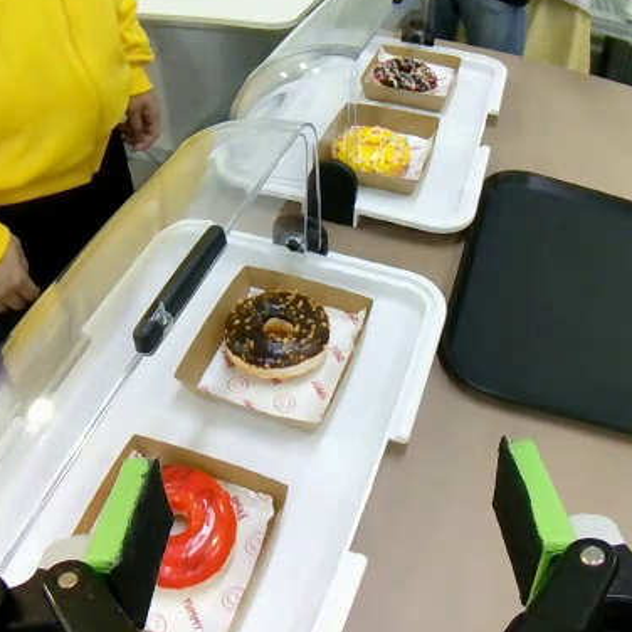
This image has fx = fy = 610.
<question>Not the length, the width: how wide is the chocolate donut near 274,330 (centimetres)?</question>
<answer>9</answer>
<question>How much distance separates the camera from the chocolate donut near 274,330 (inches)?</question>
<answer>21</answer>
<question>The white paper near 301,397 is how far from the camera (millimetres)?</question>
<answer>507</answer>
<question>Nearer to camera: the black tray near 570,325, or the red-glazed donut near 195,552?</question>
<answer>red-glazed donut</answer>
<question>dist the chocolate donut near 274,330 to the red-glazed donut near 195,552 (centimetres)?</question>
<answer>21</answer>
